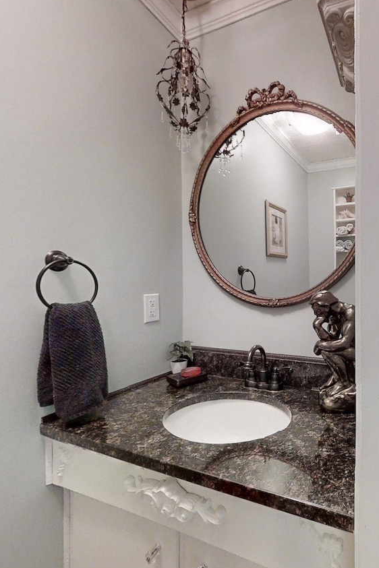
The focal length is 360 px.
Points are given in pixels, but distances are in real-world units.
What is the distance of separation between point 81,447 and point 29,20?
3.78ft

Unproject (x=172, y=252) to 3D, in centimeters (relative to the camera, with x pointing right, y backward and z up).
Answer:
(-7, -156, 14)

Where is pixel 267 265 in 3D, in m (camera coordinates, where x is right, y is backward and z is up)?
(0.30, -1.41, 0.07)

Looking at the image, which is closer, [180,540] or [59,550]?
[180,540]

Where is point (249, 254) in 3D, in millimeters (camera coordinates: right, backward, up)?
(237, -1438, 119)

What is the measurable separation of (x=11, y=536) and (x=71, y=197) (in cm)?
93

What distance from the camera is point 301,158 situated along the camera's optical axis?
1.34 meters

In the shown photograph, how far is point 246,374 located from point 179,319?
1.34 ft

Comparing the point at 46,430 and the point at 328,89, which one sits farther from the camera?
the point at 328,89

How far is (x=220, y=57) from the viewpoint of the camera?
1.52 m

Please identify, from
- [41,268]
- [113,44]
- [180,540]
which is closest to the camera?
[180,540]

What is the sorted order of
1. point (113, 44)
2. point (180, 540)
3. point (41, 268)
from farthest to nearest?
point (113, 44), point (41, 268), point (180, 540)

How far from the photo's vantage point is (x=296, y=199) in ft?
4.46

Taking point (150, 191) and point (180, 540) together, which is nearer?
point (180, 540)

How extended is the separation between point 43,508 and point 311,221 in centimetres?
125

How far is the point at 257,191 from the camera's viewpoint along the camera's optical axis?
142cm

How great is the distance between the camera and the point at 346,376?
1.08 m

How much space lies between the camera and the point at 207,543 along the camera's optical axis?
0.79m

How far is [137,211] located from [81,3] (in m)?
0.68

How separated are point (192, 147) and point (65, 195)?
737 millimetres

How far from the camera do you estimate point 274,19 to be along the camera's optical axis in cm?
141

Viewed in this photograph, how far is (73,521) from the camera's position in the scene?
105 centimetres

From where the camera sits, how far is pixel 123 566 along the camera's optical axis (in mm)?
934
